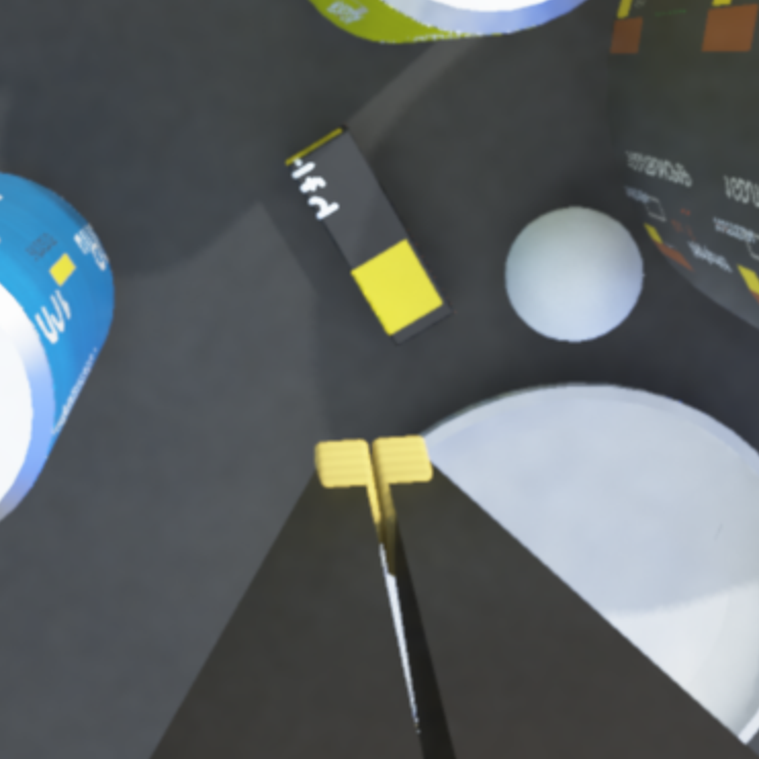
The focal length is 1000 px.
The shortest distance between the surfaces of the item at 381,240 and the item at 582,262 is 1.7 cm.
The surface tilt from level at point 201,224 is 0 deg.
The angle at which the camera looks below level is 70 deg.
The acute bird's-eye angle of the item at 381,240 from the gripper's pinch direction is 62 deg.
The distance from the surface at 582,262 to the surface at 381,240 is 5.8 cm.
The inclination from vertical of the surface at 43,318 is 0 deg.
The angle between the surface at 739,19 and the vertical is 1 deg.
